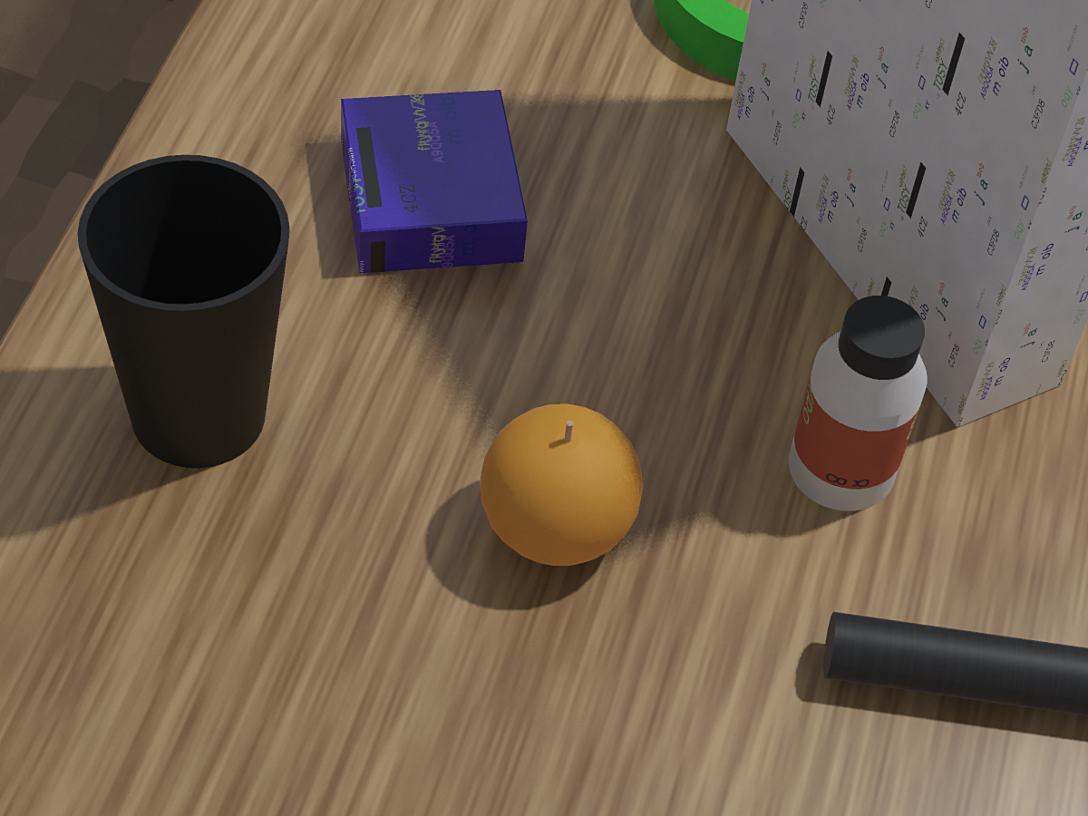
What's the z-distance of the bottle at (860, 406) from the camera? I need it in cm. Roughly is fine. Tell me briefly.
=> About 83 cm from the camera.
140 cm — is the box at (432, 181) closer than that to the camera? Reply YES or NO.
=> YES
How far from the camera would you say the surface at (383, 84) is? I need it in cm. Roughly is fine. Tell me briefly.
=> About 101 cm.
